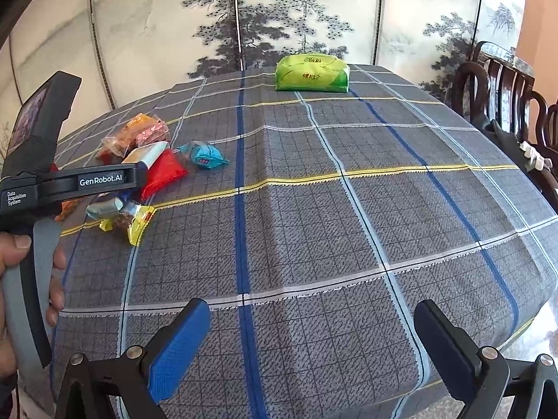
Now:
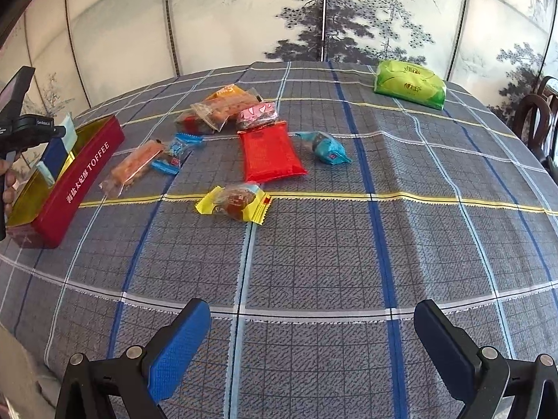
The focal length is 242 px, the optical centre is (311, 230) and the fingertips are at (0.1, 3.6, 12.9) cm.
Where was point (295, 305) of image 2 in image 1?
[162, 298]
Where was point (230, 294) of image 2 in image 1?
[119, 295]
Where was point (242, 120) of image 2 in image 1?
[137, 145]
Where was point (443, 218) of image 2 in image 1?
[317, 196]
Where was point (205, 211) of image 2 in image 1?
[107, 230]
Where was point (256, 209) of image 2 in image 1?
[140, 222]
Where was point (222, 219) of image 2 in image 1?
[119, 235]
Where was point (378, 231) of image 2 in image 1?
[240, 221]
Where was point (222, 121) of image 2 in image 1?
[125, 148]
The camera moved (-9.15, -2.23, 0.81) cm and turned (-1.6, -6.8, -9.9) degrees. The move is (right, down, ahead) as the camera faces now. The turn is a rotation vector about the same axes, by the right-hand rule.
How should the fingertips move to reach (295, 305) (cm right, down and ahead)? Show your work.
In image 1: (162, 298)
Lens distortion: too large to triangulate
Depth ≈ 15.9 cm
Right of the camera ≈ -1.1 cm
Down from the camera ≈ 5.2 cm
Offset = (right, down, depth) − fingertips = (-1.1, 5.2, 15.9) − (0.1, 3.6, 12.9) = (-1.2, 1.6, 3.0) cm
Between the fingers? no
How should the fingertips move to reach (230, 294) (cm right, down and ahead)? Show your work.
In image 1: (119, 295)
Lens distortion: too large to triangulate
Depth ≈ 16.1 cm
Right of the camera ≈ -5.7 cm
Down from the camera ≈ 4.6 cm
Offset = (right, down, depth) − fingertips = (-5.7, 4.6, 16.1) − (0.1, 3.6, 12.9) = (-5.8, 1.0, 3.2) cm
Between the fingers? no
